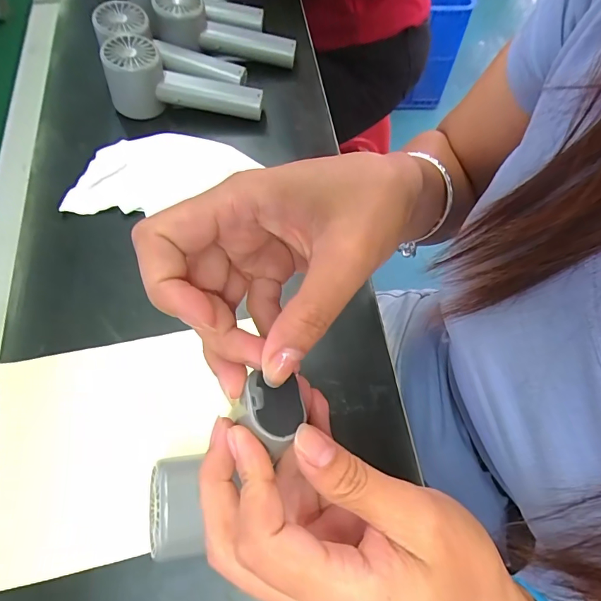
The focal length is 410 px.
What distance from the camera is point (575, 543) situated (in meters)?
0.179

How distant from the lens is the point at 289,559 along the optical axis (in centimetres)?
13.0

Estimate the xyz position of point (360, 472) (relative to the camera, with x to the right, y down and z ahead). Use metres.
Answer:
(0.023, 0.066, 0.156)

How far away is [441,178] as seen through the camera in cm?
27.8

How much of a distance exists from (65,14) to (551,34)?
0.531m

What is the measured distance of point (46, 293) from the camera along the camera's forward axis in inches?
13.36

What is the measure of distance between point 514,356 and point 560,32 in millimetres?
162

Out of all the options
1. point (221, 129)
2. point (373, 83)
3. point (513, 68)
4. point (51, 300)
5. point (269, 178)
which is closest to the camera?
point (269, 178)

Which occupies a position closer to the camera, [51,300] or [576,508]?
[576,508]

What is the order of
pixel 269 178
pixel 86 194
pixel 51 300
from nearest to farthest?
pixel 269 178 → pixel 51 300 → pixel 86 194

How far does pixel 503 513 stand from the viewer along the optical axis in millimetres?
334

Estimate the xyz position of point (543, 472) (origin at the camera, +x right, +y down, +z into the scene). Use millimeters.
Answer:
(116, 82, 193)

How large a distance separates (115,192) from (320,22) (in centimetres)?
48.7

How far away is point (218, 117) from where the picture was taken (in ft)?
1.407

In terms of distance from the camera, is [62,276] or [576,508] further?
[62,276]

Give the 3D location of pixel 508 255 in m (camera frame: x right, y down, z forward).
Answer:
(0.105, -0.023, 0.205)

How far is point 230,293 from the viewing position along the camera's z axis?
18.0 centimetres

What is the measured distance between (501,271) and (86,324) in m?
0.307

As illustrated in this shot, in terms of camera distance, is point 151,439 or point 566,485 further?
point 151,439

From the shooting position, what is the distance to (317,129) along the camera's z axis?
44.2cm

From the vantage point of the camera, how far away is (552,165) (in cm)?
18.8

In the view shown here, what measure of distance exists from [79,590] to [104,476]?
0.220ft

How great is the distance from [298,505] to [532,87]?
251 mm
